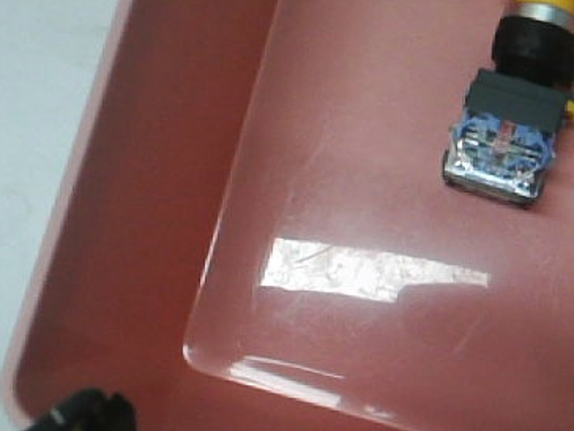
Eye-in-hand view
Length of the straight line joining the button @ <524, 87> and the point at <134, 245>? Answer in a sentence. The direct distance between the button @ <524, 87> and the point at <134, 245> works out to 140 mm.
Looking at this photo, would you say the point at <134, 245> is nearer to the camera than the point at <380, 81>? yes
Who is nearer to the camera, the point at <93, 123> or the point at <486, 26>? Answer in a sentence. Depth-wise, of the point at <93, 123> and the point at <486, 26>, the nearer is the point at <93, 123>.
Give me the direct distance from the point at <486, 26> to the point at <385, 59>. Answer in a sentence. The point at <385, 59> lies at a distance from the point at <486, 26> of about 41 mm.
